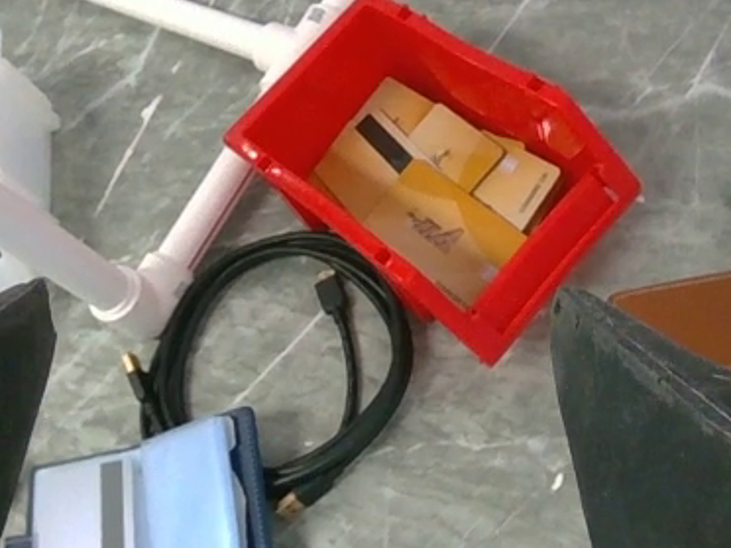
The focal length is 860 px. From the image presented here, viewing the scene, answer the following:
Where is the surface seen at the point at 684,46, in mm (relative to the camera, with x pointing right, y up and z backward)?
(182, 131, -484)

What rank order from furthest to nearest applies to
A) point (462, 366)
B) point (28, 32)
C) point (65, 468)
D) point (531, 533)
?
point (28, 32) → point (65, 468) → point (462, 366) → point (531, 533)

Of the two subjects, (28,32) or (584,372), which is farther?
(28,32)

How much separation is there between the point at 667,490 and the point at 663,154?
1.292 ft

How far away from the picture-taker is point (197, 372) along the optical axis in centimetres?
50.0

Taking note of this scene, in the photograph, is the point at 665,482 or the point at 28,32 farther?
the point at 28,32

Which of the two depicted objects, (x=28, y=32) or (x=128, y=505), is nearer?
(x=128, y=505)

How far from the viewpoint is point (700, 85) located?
472 millimetres

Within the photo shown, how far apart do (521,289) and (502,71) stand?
0.11 metres

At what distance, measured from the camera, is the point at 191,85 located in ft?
1.94

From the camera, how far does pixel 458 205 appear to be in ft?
1.53

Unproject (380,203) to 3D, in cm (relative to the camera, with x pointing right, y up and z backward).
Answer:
(0.8, 4.1, -48.7)

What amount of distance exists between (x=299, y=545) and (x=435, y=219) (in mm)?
184

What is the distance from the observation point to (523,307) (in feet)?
1.38

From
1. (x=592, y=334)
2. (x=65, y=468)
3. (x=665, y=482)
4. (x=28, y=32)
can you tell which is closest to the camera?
(x=665, y=482)

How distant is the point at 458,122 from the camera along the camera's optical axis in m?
0.48

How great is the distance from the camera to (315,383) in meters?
0.47

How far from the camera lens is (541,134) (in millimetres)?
438

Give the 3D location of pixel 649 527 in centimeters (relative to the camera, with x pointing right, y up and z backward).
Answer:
(3.4, -3.0, -10.6)

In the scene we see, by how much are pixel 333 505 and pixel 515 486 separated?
0.09 meters

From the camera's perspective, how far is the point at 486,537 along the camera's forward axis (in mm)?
419

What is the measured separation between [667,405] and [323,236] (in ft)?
1.30

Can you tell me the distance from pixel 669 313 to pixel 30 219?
0.31 m
